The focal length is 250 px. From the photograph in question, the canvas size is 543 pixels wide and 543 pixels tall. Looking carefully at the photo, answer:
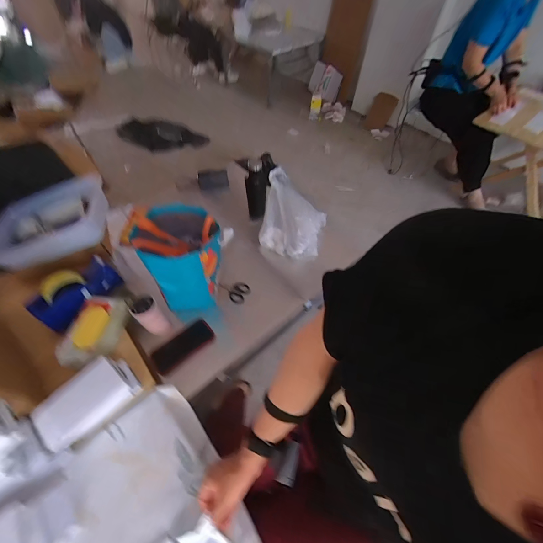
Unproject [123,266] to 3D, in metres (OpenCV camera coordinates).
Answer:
(-0.564, -0.020, 0.966)

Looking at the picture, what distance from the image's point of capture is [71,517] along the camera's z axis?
0.467m

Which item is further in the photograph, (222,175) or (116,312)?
(222,175)

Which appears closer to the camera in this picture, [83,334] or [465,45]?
[83,334]

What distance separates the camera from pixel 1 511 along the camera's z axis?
42.9 centimetres

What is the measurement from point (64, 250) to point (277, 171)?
0.683 m

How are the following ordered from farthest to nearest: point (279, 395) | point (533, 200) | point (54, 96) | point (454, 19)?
point (533, 200) → point (454, 19) → point (54, 96) → point (279, 395)

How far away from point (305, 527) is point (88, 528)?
393 millimetres

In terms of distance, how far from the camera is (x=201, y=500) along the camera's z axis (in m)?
0.474

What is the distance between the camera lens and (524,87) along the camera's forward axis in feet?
5.394

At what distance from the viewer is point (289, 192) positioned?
870 millimetres

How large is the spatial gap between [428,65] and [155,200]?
2204 millimetres

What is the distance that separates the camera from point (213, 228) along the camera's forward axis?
0.669m

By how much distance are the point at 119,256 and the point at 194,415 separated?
67.3 centimetres

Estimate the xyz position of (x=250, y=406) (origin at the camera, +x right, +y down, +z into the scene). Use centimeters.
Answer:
(-8.3, 54.0, 101.8)

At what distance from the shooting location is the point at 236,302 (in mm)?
815

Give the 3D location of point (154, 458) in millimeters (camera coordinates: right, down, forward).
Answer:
(-247, 393, 534)

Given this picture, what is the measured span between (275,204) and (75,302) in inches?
25.52

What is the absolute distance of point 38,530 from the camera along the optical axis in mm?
434

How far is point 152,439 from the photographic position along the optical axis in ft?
1.809

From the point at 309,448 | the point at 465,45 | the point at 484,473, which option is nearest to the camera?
the point at 484,473

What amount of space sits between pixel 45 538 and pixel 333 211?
1.767 meters

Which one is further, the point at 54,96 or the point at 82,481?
the point at 54,96
